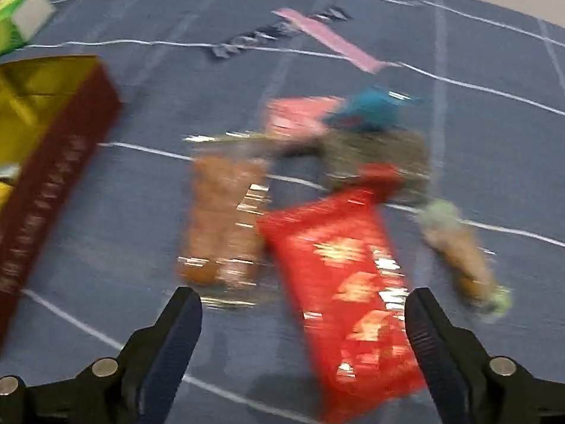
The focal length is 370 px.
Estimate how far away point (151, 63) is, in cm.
29.9
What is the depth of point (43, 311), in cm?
18.1
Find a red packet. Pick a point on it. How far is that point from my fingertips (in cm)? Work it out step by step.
Where the fingertips would meet: at (304, 299), depth ≈ 12.9 cm
Red packet: at (341, 273), depth ≈ 16.9 cm
Ahead = object depth - fingertip depth = 16.9 - 12.9 = 4.0 cm
Right of the fingertips ≈ 1.8 cm
Down from the fingertips ≈ -0.1 cm
Total distance = √(ahead² + right² + down²) = √(4.0² + 1.8² + (-0.1)²) = 4.4 cm
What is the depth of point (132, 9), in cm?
36.9
